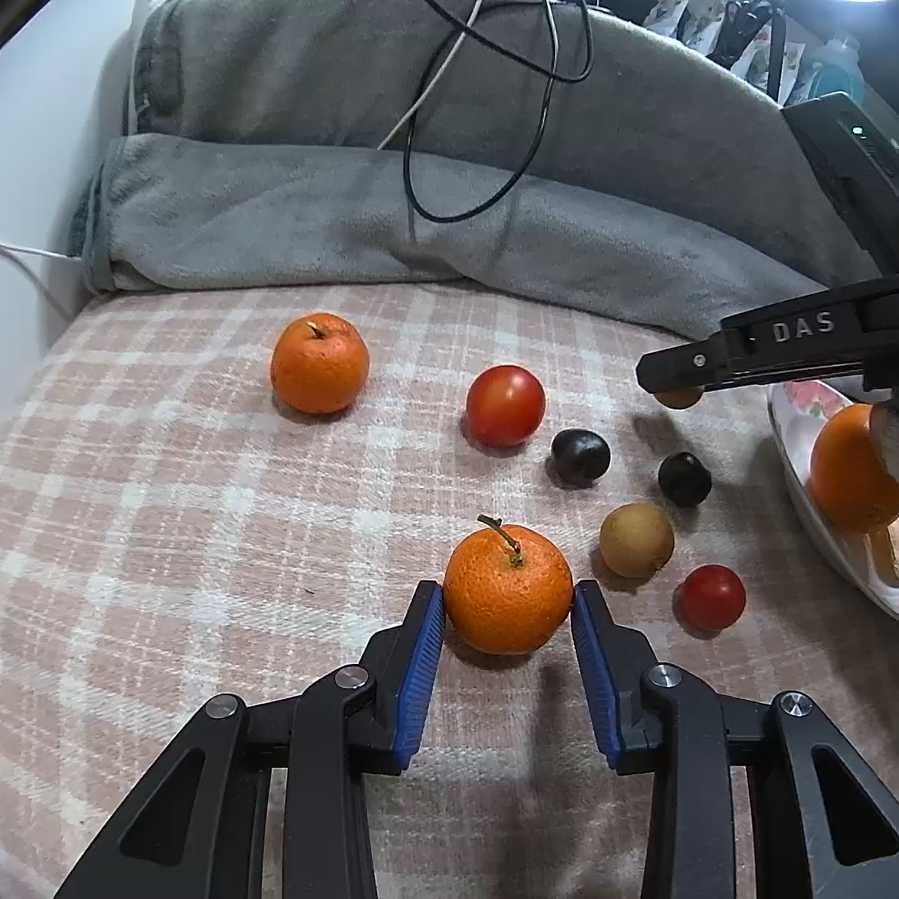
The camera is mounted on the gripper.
From the camera's view, relative to the small orange seen at (x=319, y=369), the tomato seen at (x=507, y=398) is on the right.
Answer: to be horizontally centred in the photo, the flowered plate seen at (x=803, y=404) moves left.
Pushing the flowered plate seen at (x=803, y=404) to the small orange seen at (x=319, y=369) moves it, in depth from the camera, closer
